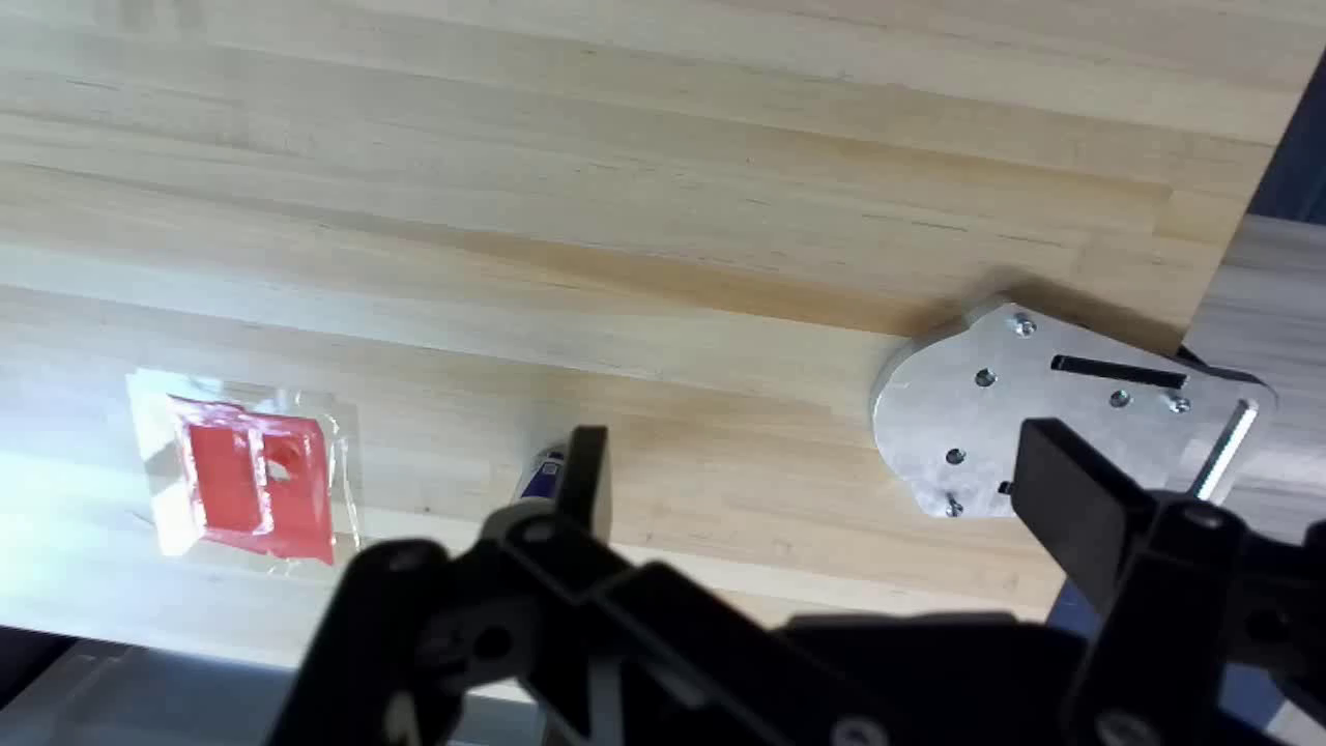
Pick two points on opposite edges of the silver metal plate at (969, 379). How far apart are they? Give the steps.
Physical span: about 28.6 cm
Opposite edges: (872, 410), (1275, 399)
Apparent span = sqrt((1275 - 872)^2 + (410 - 399)^2) = 403 px
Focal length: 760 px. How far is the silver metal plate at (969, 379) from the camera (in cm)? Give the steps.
Depth = focal length * physical span / apparent span = 760 * 28.6 / 403 = 53.9 cm
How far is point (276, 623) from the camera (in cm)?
74.7
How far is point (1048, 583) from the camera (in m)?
0.658
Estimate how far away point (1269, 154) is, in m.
0.491
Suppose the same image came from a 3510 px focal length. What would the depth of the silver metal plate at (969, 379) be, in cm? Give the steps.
Depth = focal length * physical span / apparent span = 3510 * 28.6 / 403 = 249.1 cm
